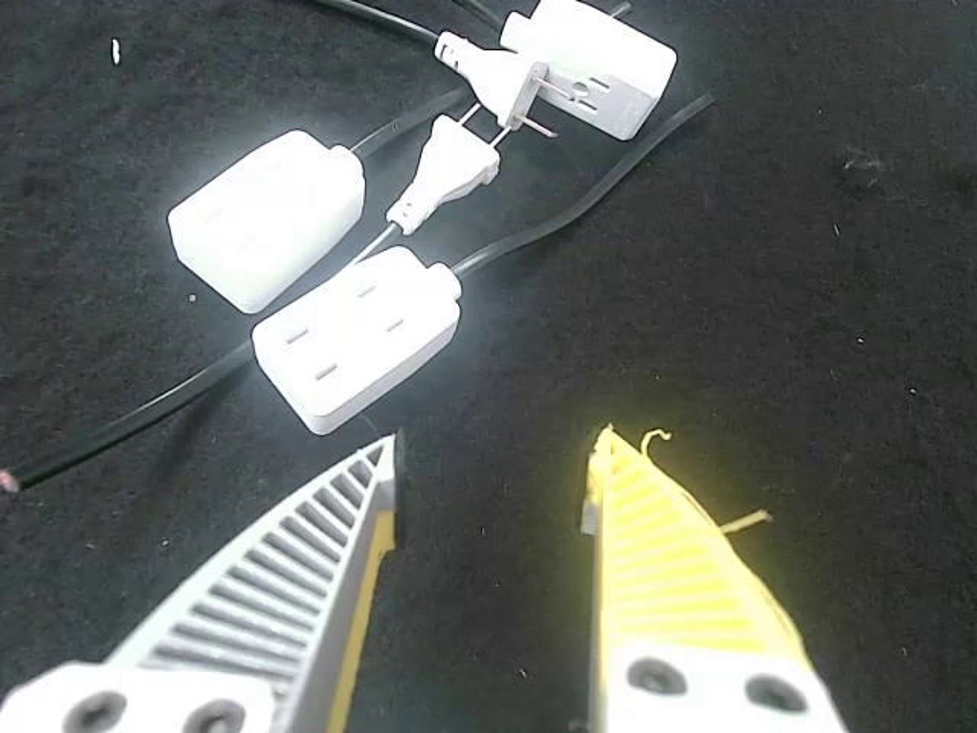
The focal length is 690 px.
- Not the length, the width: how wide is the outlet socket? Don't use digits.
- Three centimetres
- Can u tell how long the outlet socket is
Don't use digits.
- Six centimetres
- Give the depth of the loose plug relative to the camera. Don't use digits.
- Twenty-one centimetres
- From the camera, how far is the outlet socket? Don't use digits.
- Seventeen centimetres
